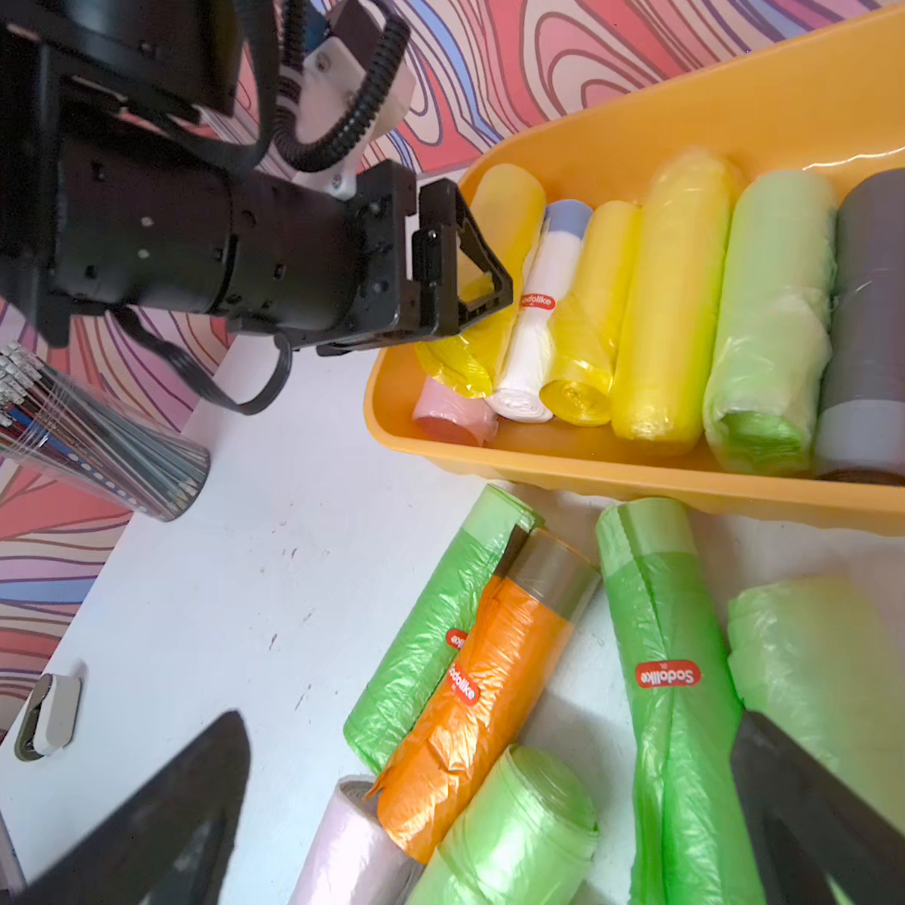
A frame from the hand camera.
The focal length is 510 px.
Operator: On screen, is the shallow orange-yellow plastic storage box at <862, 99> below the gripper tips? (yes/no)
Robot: no
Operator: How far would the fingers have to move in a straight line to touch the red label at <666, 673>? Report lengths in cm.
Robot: 13.3 cm
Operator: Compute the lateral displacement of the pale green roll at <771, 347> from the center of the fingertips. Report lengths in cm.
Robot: 12.2 cm to the right
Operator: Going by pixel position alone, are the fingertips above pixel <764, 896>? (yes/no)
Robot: yes
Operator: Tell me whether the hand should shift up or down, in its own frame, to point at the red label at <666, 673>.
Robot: down
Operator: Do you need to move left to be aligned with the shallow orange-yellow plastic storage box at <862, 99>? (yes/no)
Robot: no
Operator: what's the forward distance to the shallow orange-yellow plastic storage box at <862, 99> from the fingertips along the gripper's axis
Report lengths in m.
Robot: 0.267 m
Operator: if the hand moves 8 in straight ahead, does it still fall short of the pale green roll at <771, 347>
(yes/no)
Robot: no
